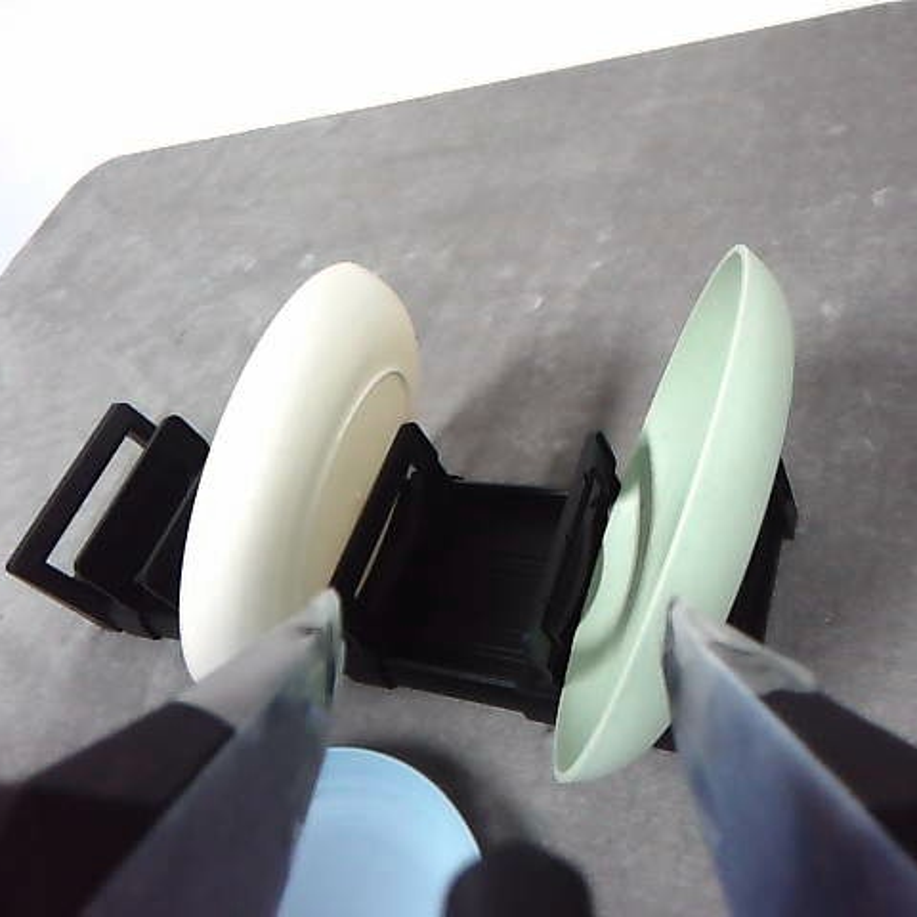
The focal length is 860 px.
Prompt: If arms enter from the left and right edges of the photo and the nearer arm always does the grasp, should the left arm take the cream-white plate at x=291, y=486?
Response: yes

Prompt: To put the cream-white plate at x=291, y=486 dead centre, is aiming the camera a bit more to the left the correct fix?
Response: yes

